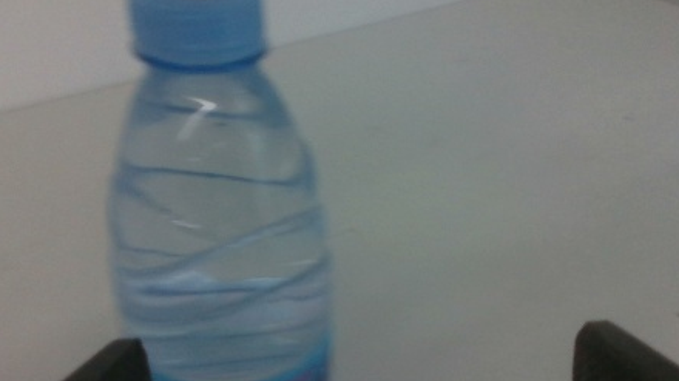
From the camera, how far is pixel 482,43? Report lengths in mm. 580mm
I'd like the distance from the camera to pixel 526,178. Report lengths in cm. 41.1cm
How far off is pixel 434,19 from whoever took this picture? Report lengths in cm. 62.4cm
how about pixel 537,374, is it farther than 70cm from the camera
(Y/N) N
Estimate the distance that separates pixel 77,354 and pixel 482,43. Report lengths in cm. 41.6cm
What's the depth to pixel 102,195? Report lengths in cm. 38.0cm
